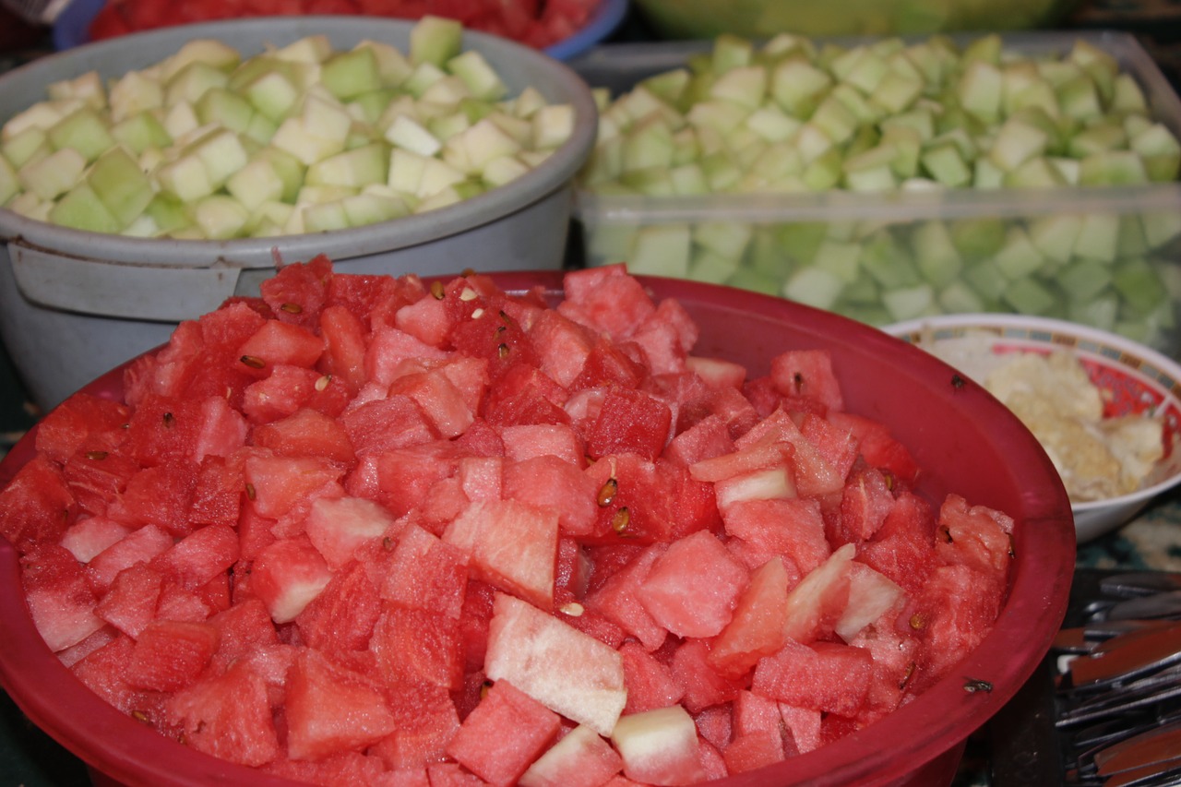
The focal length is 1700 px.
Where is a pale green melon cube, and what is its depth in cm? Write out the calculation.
Position in the image: (84, 211)
Opposite edges: (55, 202), (122, 224)
Span in the image = sqrt((122 - 55)**2 + (224 - 202)**2) = 71 px
Physical span ~ 2.6 cm
Depth = focal length * physical span / span in the image = 1700 * 2.6 / 71 = 62.3 cm
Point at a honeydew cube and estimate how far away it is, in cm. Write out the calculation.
Position in the image: (352, 167)
Opposite edges: (304, 179), (388, 159)
Span in the image = sqrt((388 - 304)**2 + (179 - 159)**2) = 86 px
Physical span ~ 3.3 cm
Depth = focal length * physical span / span in the image = 1700 * 3.3 / 86 = 65.2 cm
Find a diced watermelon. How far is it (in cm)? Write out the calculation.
Position in the image: (555, 664)
Opposite edges: (492, 619), (621, 710)
Span in the image = sqrt((621 - 492)**2 + (710 - 619)**2) = 158 px
Physical span ~ 4.2 cm
Depth = focal length * physical span / span in the image = 1700 * 4.2 / 158 = 45.2 cm
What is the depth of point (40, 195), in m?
0.653
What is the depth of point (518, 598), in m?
0.457
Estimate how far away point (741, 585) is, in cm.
46.3
